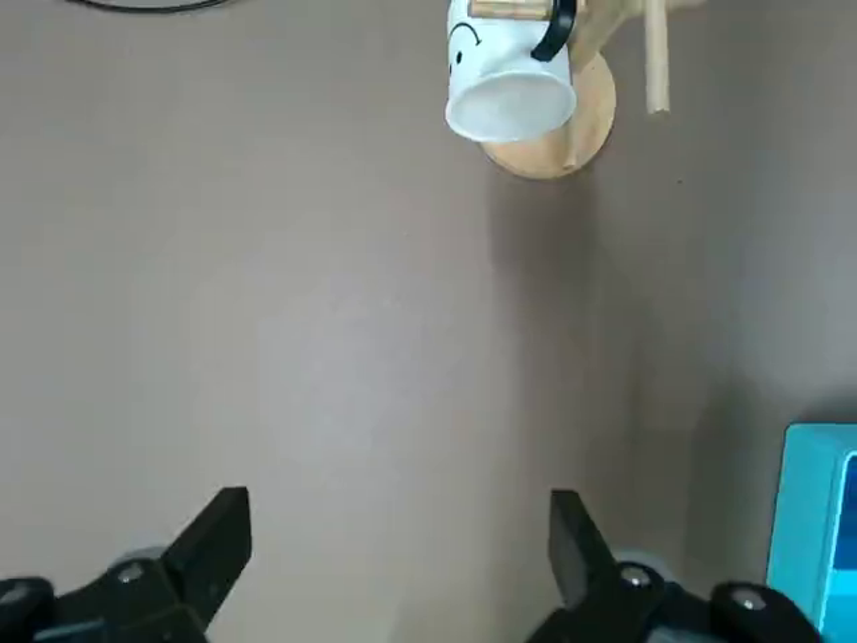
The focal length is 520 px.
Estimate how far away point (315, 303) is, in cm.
59.0
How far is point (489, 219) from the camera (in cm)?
57.1
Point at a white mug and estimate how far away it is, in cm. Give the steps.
Pixel: (510, 97)
Opposite edges: (451, 71), (570, 72)
Span in the image = √((570 − 451)² + (72 − 71)²) = 119 px
Real span ≈ 8.2 cm
Distance = focal length × real span ÷ span in the image = 520 × 8.2 ÷ 119 = 35.8 cm
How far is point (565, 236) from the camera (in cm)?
57.2
